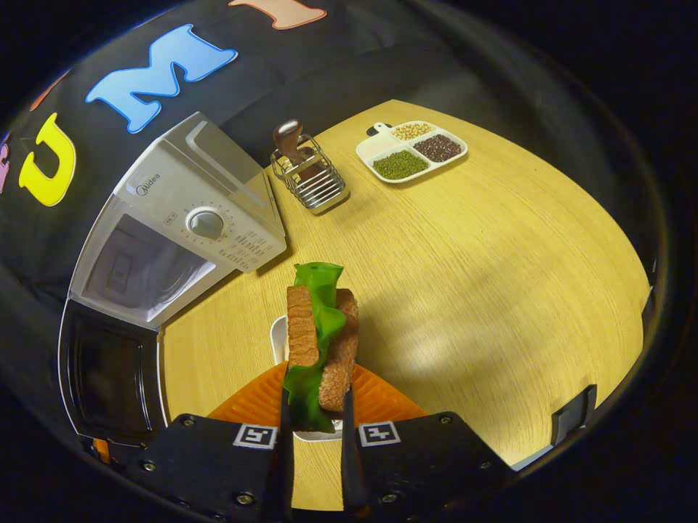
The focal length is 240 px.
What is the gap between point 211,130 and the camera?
294 millimetres

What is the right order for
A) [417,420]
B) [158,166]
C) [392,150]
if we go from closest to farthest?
1. [417,420]
2. [158,166]
3. [392,150]

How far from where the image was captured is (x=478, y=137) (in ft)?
0.947

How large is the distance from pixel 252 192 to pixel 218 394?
1.188ft

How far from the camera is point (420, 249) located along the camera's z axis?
10.12 inches

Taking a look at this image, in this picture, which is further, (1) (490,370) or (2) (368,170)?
(2) (368,170)

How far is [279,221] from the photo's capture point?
0.341 meters

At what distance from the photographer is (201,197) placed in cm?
20.3

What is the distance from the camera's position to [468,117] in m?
0.419

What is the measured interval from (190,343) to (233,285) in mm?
165

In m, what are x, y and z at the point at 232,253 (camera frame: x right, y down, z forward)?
(-0.155, -0.012, 0.284)

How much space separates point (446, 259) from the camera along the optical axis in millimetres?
238

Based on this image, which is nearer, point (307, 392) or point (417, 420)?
point (417, 420)

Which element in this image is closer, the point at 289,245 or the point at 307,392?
the point at 307,392

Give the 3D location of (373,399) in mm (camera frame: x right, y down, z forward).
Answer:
(14, 72, 91)

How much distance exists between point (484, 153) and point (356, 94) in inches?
14.85

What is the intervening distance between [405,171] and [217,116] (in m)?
0.439

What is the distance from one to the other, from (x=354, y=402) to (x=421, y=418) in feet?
0.111

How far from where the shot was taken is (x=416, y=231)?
0.269 meters

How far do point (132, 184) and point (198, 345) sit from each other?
0.328m

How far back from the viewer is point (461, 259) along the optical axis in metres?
0.231

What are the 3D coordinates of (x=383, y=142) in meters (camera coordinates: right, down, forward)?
(0.065, -0.224, 0.343)

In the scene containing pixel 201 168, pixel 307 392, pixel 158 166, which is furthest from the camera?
pixel 201 168
